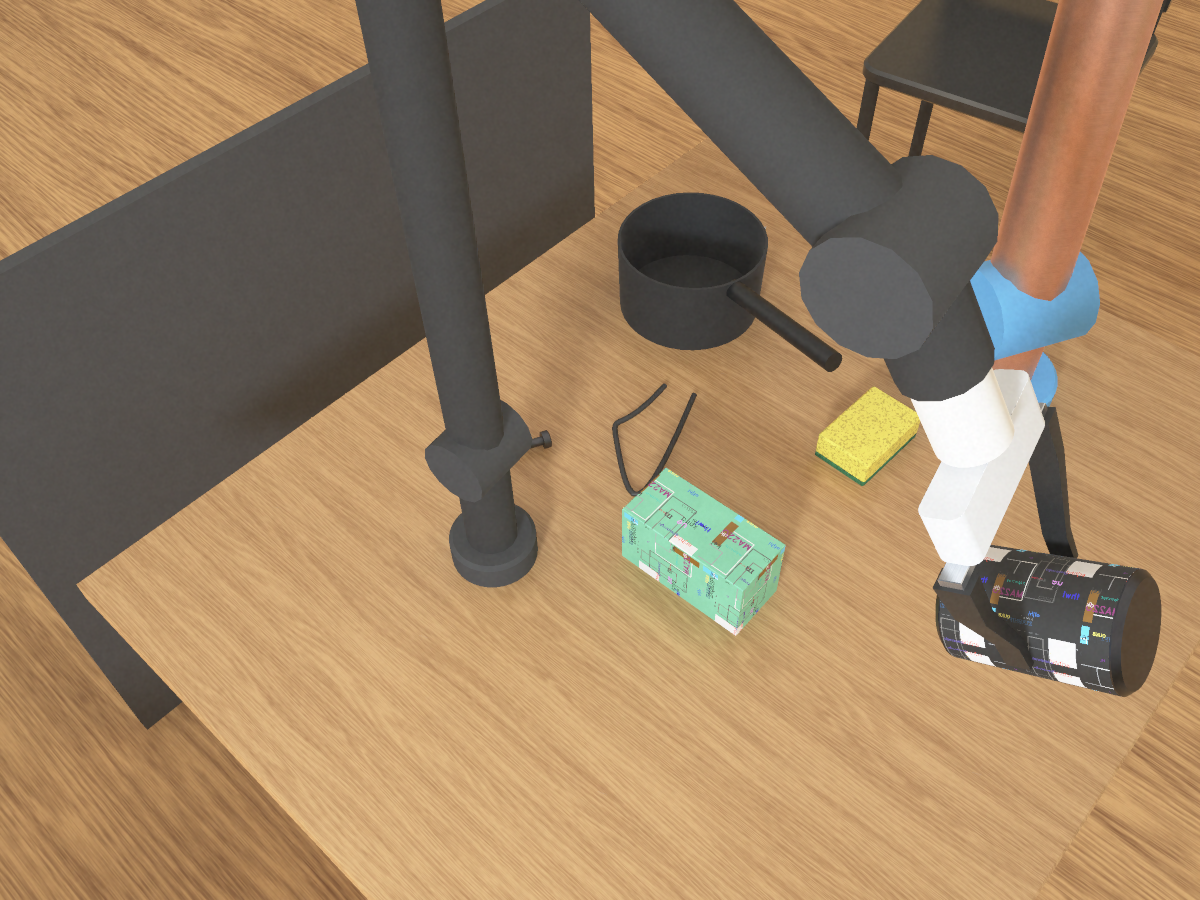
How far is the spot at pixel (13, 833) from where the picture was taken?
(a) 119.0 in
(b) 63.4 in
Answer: (b)
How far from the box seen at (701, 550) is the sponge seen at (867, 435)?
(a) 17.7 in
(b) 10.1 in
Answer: (b)
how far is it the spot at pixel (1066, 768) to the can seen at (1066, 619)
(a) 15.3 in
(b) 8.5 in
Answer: (a)
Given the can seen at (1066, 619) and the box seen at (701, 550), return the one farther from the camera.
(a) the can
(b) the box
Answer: (b)
